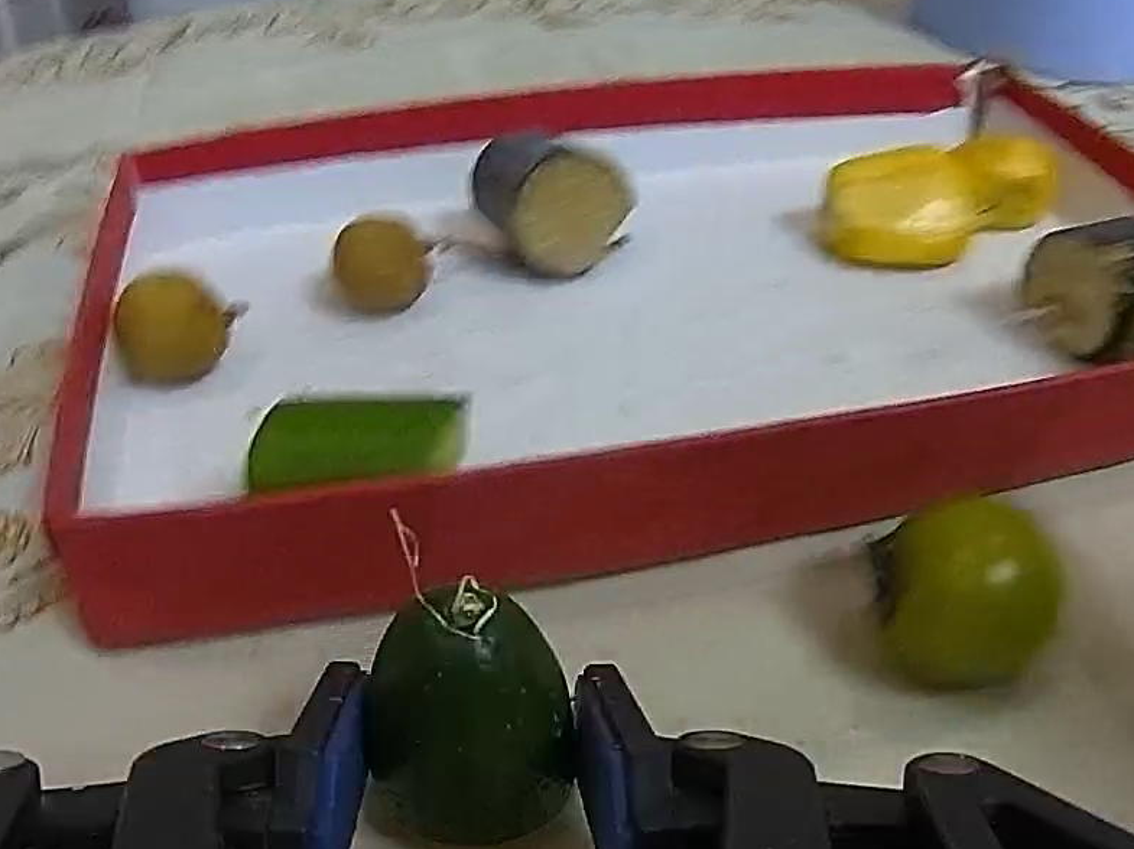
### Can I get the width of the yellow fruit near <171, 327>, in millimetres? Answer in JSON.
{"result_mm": 29}

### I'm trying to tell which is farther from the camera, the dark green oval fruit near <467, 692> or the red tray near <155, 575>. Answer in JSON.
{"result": "red tray"}

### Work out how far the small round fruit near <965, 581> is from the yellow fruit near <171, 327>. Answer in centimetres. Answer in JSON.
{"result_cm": 18.9}

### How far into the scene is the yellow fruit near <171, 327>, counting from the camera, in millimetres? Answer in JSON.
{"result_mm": 259}

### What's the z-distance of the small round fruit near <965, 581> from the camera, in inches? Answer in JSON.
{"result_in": 6.8}

